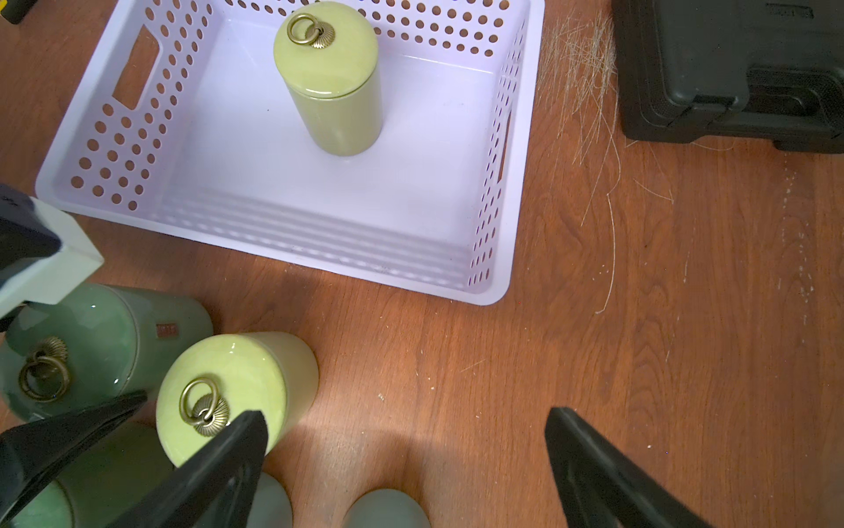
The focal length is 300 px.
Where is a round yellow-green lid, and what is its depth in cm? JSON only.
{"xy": [326, 72], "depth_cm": 21.8}
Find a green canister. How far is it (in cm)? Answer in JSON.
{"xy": [326, 42], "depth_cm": 21.8}
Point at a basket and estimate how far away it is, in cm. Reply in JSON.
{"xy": [206, 166], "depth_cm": 29.3}
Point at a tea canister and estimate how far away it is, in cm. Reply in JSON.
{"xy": [238, 372], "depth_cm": 17.7}
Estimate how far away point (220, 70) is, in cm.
31.3
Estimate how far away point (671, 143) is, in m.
0.311
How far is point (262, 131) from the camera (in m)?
0.301
